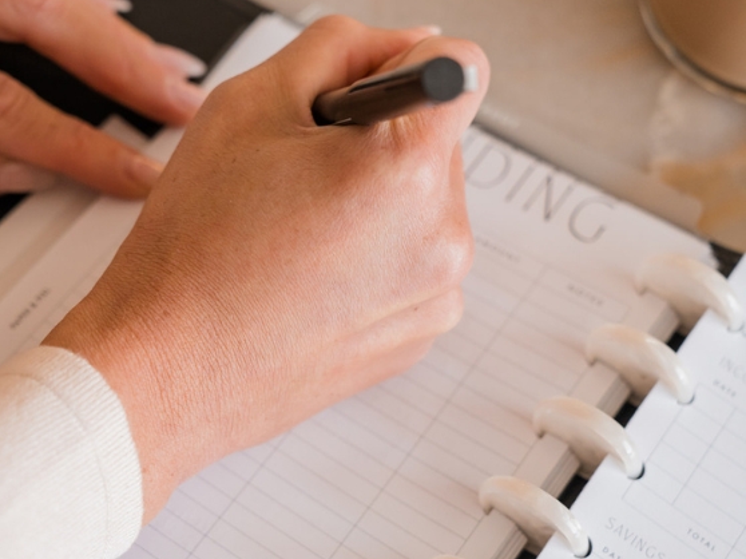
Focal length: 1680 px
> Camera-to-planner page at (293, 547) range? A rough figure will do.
18 in
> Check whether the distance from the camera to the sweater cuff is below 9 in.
no
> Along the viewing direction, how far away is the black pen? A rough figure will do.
15 in
